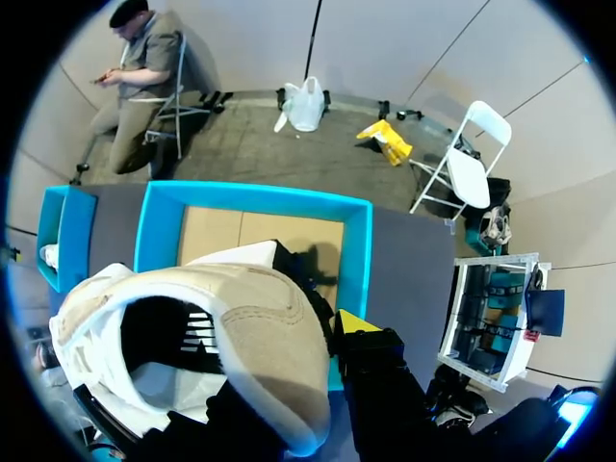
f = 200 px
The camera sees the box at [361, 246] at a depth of 30.5 centimetres.
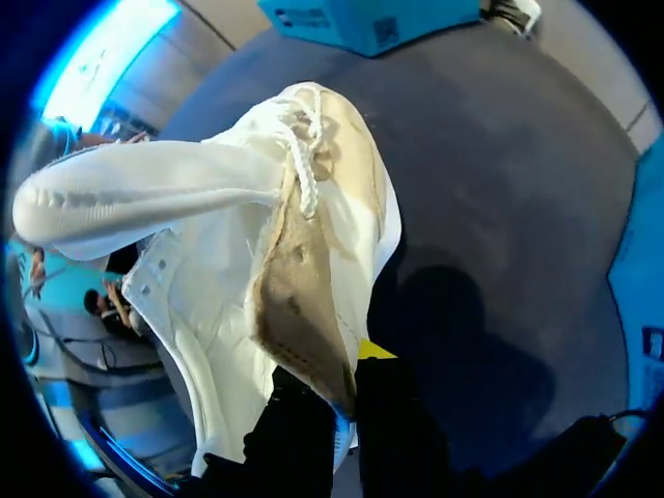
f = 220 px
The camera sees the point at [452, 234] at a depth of 16.7 centimetres.
